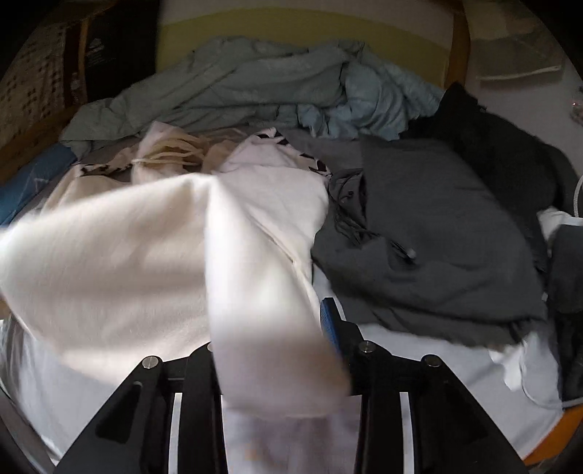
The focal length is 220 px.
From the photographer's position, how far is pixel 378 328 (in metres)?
0.207

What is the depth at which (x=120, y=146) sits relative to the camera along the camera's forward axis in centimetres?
57.8

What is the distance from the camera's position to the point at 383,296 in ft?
0.589

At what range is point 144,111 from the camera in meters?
0.564

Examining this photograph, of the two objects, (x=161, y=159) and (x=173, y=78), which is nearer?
(x=161, y=159)

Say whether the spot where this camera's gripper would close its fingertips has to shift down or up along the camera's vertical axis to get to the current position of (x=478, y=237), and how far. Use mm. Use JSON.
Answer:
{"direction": "up", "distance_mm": 46}

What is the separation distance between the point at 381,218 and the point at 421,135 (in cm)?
57.4

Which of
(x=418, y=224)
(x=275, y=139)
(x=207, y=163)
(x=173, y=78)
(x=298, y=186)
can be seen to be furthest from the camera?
(x=173, y=78)

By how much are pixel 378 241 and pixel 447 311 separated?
0.095 metres

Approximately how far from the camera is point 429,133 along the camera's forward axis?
53.6 centimetres

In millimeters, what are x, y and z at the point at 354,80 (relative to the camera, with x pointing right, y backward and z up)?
(208, -574, 551)

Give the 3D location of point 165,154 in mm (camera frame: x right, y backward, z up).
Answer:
(-222, -328, 161)

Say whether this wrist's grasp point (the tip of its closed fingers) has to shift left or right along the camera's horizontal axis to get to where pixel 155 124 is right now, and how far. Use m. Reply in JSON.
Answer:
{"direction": "left", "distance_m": 0.330}

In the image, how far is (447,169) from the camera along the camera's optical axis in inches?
8.99

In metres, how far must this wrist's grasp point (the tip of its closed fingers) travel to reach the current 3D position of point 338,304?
0.117

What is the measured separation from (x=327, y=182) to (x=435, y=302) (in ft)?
0.701

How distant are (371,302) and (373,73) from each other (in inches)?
29.33

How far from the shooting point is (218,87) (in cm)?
54.2

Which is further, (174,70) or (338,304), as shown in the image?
(174,70)

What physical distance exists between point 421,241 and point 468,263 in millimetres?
54

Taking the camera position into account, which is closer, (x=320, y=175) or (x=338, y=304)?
(x=338, y=304)

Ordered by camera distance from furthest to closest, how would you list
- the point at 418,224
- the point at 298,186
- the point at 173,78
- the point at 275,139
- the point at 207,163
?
the point at 173,78 → the point at 207,163 → the point at 275,139 → the point at 298,186 → the point at 418,224

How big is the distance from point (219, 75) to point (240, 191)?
0.513 meters

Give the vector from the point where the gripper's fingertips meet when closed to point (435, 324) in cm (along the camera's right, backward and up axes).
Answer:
(13.6, -4.2, -3.8)

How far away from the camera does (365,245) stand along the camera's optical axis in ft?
0.621

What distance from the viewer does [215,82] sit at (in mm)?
528

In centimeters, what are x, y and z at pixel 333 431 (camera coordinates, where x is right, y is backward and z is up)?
(3.4, -13.5, -15.3)
